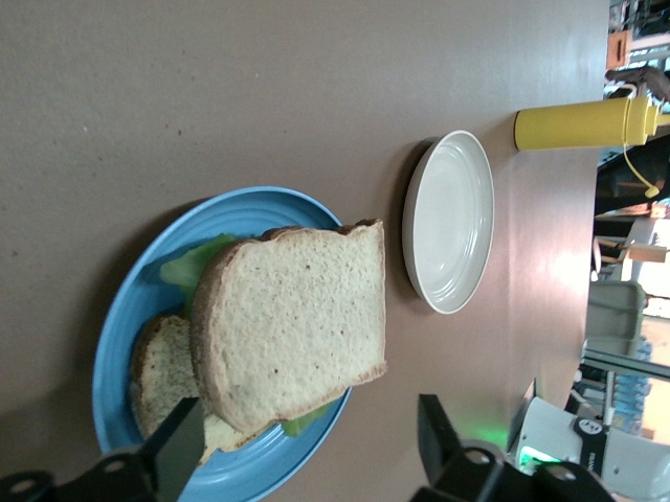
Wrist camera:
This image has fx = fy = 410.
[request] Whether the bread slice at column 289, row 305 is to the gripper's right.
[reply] no
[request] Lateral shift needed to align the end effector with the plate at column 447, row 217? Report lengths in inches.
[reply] right 5.3 in
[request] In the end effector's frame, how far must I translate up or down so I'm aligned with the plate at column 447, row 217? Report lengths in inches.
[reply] up 3.1 in
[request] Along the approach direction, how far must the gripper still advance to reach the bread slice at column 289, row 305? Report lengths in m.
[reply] 0.051 m
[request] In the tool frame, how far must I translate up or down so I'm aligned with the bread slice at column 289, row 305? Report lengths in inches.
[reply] up 1.2 in
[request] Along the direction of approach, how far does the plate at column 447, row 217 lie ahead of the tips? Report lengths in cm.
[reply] 31.2 cm
